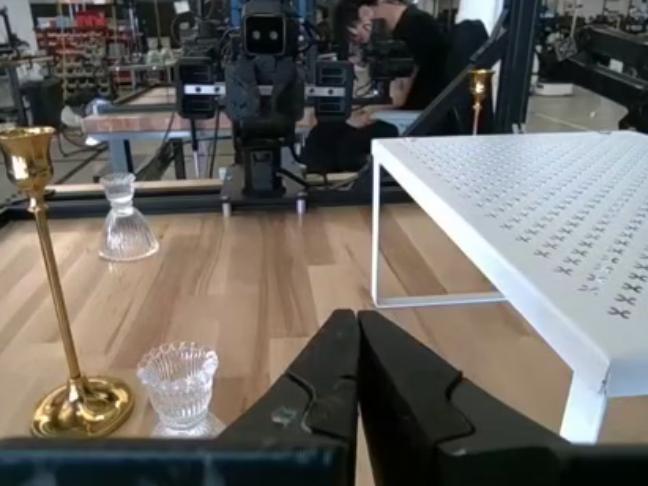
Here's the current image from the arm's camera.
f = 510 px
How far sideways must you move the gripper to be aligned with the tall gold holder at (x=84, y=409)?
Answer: left 0.163 m
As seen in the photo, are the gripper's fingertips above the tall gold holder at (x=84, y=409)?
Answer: yes
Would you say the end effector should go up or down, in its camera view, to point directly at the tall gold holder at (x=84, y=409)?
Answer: down
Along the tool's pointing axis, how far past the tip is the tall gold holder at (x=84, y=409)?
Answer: about 0.188 m
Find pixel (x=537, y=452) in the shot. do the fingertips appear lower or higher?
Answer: higher
